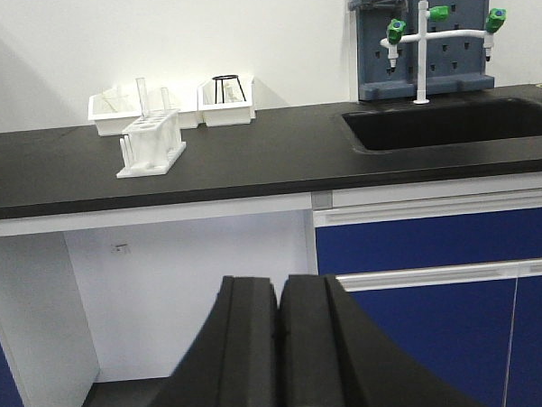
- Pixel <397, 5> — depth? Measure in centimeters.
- Somewhere near 131.1 centimeters.
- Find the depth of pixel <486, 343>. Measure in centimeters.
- Pixel <486, 343> sits about 94.4 centimeters away.
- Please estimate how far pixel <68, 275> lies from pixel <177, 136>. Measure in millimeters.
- roughly 542 millimeters
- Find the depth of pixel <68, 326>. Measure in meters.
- Somewhere near 1.259 meters.
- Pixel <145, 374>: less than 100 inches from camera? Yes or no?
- Yes
